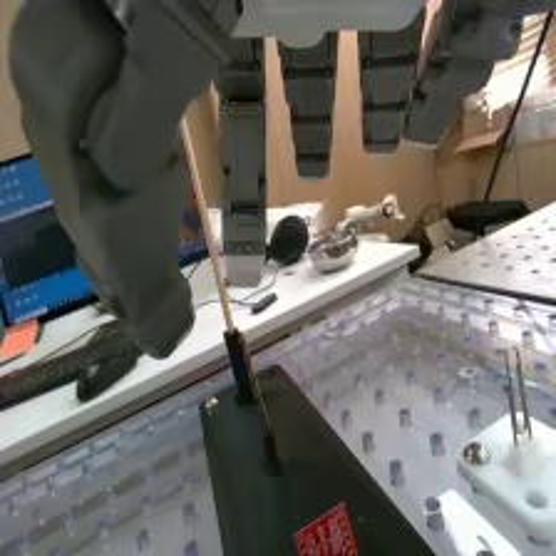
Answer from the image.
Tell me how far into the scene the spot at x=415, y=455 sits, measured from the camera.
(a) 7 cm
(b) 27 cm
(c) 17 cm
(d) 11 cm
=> (c)
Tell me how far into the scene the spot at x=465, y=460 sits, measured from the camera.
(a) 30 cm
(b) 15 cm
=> (b)
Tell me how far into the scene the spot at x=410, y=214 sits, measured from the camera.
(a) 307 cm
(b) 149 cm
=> (a)
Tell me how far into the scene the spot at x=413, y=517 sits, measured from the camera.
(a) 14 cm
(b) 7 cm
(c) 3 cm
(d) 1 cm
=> (a)
